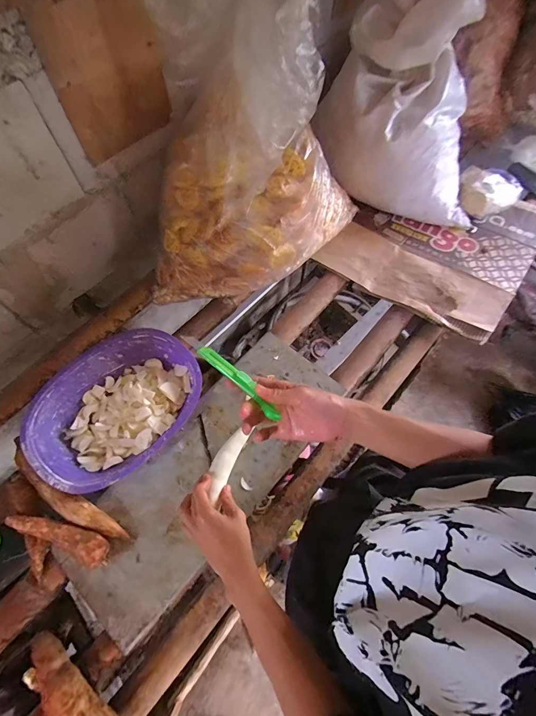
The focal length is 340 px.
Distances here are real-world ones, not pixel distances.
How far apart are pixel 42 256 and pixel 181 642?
711 mm

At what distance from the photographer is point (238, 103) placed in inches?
19.90

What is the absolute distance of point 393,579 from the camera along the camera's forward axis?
33.6 centimetres

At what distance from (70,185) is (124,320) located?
0.27 meters

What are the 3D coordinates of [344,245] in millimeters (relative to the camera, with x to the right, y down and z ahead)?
(186, -275, 832)

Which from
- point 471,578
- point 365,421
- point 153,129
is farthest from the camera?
point 153,129

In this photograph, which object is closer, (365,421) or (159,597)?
(365,421)

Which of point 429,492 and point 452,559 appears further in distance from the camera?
point 429,492

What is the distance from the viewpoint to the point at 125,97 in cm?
59.5

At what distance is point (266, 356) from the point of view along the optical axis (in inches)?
26.87

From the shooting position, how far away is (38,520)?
1.721ft

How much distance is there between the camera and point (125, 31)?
0.52m

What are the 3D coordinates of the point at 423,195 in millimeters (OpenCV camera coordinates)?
(361, -377, 790)

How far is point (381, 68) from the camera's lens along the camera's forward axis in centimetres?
71.4

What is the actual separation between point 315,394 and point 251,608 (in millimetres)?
278

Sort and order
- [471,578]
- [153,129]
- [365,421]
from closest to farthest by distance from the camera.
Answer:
[471,578], [365,421], [153,129]

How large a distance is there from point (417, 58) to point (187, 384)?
2.653 ft

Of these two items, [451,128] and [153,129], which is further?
[451,128]

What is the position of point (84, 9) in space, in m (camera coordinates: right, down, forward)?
(-0.257, -0.486, 0.470)

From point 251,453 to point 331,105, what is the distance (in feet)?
2.36

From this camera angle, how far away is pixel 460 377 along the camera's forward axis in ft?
5.48

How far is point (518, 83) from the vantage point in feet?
3.01

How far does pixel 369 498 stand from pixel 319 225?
0.53 m
